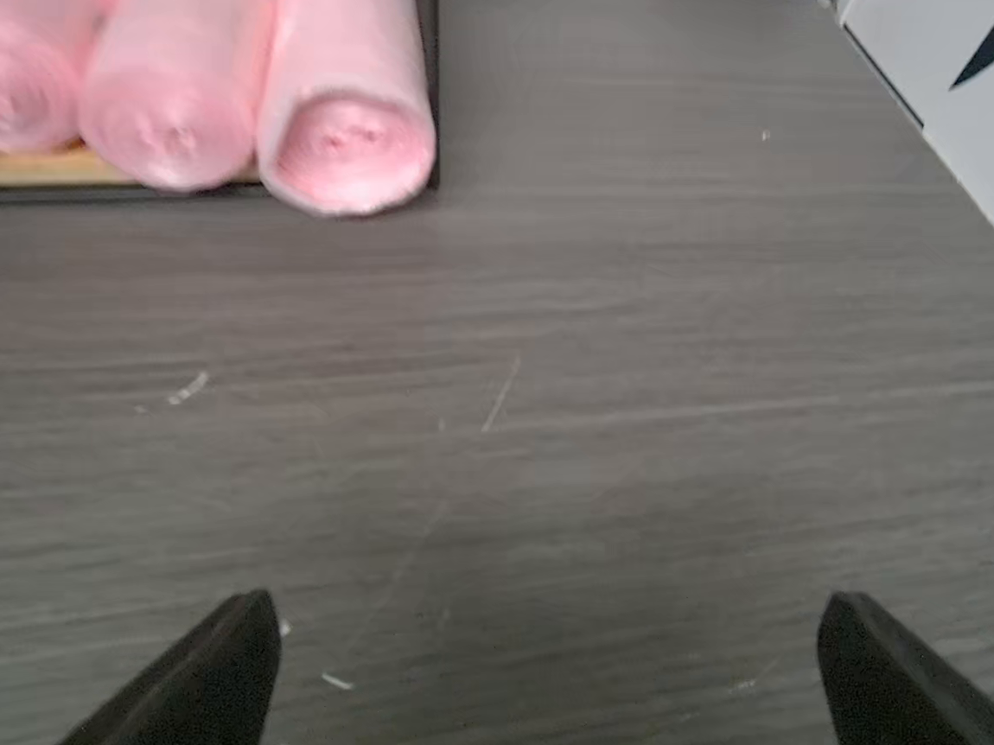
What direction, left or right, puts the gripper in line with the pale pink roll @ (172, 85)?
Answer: left
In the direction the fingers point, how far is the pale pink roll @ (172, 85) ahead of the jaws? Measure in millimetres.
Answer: 115 mm
